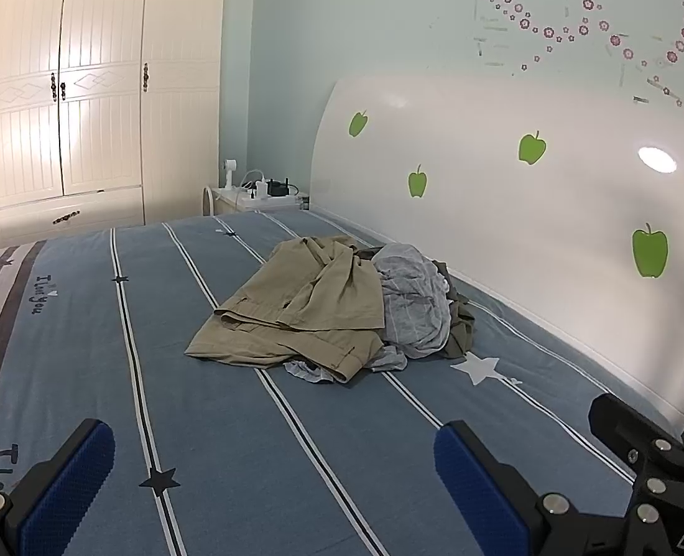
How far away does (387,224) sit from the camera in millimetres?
1387

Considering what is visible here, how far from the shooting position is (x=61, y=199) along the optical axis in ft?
5.14

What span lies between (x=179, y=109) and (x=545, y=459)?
2.18 metres

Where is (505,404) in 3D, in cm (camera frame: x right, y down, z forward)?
(28.1, 20.3, 57.7)

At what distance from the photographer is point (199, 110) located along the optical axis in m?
1.92

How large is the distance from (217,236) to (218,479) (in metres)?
0.91

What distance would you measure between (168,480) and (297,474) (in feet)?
0.49

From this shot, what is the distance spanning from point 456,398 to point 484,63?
3.373ft

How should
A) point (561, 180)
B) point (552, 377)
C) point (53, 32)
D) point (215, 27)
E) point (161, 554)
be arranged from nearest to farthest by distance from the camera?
point (161, 554), point (552, 377), point (561, 180), point (53, 32), point (215, 27)

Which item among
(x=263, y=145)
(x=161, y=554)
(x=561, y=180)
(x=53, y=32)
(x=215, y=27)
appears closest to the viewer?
(x=161, y=554)

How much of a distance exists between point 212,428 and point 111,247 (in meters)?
0.80

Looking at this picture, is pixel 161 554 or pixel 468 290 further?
pixel 468 290

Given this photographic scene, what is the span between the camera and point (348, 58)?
1.55 meters

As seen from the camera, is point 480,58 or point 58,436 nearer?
point 58,436

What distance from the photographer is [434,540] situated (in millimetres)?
332

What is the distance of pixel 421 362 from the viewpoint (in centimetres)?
66.4

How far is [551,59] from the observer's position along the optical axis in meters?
0.85

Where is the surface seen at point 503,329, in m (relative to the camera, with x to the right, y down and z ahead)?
(0.385, 0.112, 0.838)

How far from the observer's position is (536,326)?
2.885ft

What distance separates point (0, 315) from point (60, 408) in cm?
38.0

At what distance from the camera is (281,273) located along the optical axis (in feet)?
2.66

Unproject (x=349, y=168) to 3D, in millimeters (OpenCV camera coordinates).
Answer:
(39, -457, 1555)

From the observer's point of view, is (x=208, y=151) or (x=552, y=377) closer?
(x=552, y=377)
